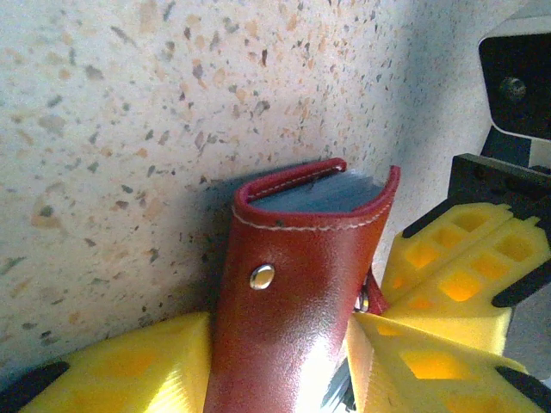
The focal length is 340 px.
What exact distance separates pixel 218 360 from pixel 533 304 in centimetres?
9.4

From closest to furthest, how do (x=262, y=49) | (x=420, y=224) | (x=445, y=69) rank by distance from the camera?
(x=262, y=49)
(x=420, y=224)
(x=445, y=69)

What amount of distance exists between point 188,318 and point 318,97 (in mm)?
75

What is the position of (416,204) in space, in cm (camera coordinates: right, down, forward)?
(12.1, -0.1, 28.6)

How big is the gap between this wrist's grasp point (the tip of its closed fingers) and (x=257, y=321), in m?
0.01

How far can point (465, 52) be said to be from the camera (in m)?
0.23

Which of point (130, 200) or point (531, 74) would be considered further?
point (531, 74)

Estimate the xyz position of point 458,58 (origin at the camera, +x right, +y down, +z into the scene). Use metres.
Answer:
(0.122, -0.099, 0.221)

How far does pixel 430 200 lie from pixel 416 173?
108 mm

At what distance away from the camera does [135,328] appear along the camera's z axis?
79 millimetres

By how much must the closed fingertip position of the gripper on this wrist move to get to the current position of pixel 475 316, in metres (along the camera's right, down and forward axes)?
(0.059, -0.001, 0.007)

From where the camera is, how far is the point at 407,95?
0.17 metres

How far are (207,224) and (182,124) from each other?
28 mm

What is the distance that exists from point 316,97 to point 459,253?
75mm

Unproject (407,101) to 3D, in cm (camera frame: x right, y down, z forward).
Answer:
(6.8, -5.4, 17.2)

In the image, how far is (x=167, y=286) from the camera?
8.2 cm

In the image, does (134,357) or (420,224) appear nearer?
(134,357)

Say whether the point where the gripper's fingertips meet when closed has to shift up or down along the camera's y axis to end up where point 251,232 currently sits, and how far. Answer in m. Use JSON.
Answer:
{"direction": "up", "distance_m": 0.028}

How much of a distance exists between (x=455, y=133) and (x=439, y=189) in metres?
0.07

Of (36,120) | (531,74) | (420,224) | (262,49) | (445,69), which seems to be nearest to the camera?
(36,120)

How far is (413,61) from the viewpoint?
0.520ft

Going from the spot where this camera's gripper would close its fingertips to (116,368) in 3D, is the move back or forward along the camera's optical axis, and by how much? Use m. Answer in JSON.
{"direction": "back", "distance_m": 0.028}

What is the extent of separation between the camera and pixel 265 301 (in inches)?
3.19

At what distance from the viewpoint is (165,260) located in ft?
0.26

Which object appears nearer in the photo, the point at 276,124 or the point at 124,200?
the point at 124,200

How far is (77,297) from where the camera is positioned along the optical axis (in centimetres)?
6.4

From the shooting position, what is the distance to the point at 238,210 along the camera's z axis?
75 millimetres
